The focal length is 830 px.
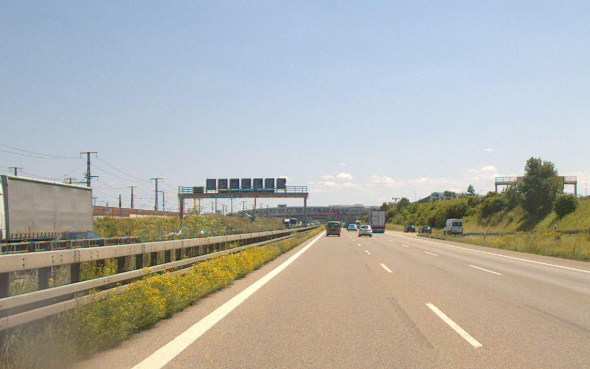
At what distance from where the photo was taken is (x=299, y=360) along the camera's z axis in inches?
371

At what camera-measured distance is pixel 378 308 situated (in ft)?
50.5

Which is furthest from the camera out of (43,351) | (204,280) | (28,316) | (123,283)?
(204,280)

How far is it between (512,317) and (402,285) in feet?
24.2

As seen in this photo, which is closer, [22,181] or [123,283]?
[123,283]

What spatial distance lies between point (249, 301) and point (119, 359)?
23.9 ft

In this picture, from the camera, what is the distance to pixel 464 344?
34.8 feet

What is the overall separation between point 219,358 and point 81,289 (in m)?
2.81

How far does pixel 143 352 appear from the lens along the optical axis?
997 cm

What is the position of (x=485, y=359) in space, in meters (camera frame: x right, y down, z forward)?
(2.21, 1.94, 9.49)

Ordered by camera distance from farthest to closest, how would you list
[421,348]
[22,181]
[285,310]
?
[22,181], [285,310], [421,348]

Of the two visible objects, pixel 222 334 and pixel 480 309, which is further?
pixel 480 309

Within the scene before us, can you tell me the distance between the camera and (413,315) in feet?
46.3

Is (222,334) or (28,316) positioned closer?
(28,316)

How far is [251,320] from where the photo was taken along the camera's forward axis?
1339 cm

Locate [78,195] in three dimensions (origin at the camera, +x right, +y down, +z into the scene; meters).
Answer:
(-12.76, 0.66, 50.39)

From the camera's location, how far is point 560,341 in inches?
433

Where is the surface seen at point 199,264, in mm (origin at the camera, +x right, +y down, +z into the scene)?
(-2149, 1733, 18929)

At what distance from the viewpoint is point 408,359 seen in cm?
943

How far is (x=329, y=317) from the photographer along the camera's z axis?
13936mm

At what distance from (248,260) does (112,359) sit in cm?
1541

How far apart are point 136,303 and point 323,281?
1130cm

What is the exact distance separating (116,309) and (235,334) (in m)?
1.75
